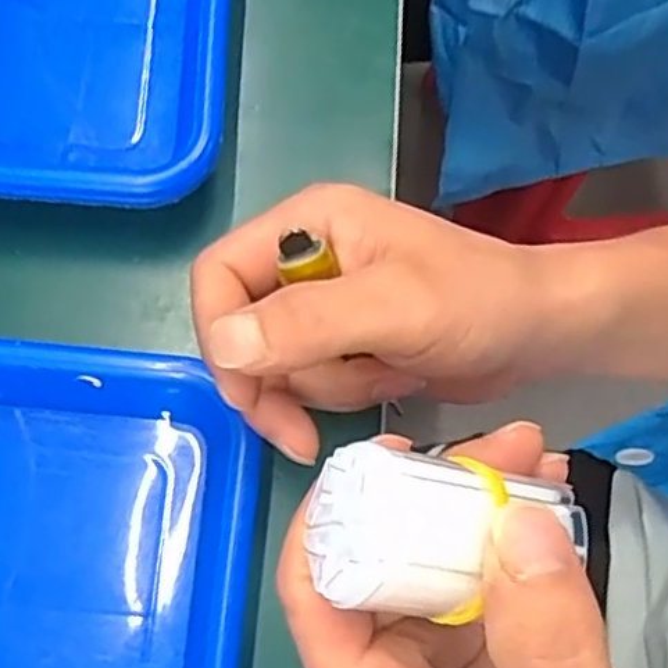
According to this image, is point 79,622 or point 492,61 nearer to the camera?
point 79,622

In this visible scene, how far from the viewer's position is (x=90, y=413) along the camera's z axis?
31.3 centimetres

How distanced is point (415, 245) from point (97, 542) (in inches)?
6.36

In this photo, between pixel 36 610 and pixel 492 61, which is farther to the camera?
pixel 492 61

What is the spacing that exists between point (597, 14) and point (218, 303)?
502mm

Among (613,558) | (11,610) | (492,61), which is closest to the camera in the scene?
(11,610)

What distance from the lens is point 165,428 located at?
312 millimetres

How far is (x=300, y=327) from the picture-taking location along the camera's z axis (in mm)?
242

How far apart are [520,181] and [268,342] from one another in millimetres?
670

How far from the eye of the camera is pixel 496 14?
0.692m

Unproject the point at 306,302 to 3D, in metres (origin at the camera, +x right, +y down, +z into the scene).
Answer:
(-0.009, -0.008, 0.243)

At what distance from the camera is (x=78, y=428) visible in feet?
1.026

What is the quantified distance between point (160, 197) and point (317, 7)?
140 mm

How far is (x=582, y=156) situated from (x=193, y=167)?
62.1 cm

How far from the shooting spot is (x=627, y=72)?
0.745 m

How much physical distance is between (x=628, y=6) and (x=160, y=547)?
0.555 metres

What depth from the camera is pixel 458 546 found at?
183 mm

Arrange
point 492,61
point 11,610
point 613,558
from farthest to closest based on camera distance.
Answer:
point 492,61 > point 613,558 > point 11,610

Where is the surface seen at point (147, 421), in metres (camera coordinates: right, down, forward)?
(-0.072, 0.035, 0.313)

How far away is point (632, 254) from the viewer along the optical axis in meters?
0.299

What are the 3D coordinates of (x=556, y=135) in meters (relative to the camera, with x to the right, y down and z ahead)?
(0.213, -0.187, 0.849)

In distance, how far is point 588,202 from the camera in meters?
1.293
